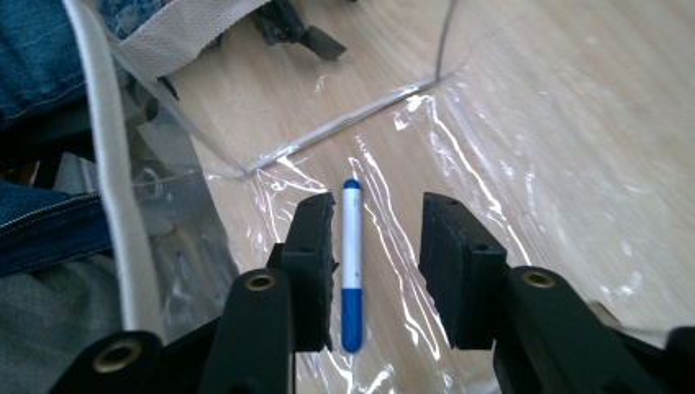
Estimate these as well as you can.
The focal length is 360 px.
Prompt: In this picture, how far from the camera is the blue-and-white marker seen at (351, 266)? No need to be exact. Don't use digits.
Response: two hundred seventy-eight millimetres

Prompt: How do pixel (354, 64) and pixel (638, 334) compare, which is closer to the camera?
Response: pixel (638, 334)

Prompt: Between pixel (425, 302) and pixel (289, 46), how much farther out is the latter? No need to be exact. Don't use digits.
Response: eighty-five millimetres

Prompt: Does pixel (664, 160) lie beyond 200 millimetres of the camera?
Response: yes

